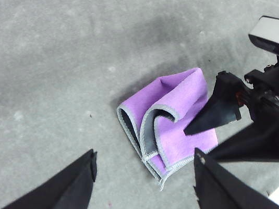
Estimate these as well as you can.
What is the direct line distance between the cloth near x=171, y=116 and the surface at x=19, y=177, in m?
Approximately 0.183 meters.
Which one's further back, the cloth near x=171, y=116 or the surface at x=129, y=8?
Farther: the surface at x=129, y=8
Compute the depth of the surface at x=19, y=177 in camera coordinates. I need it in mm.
Roughly 267 millimeters from the viewpoint.
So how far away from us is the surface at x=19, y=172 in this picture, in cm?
That's 26.7 centimeters.
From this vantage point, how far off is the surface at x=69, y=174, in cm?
Its depth is about 9.7 centimeters.
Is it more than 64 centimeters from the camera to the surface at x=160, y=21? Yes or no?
No.
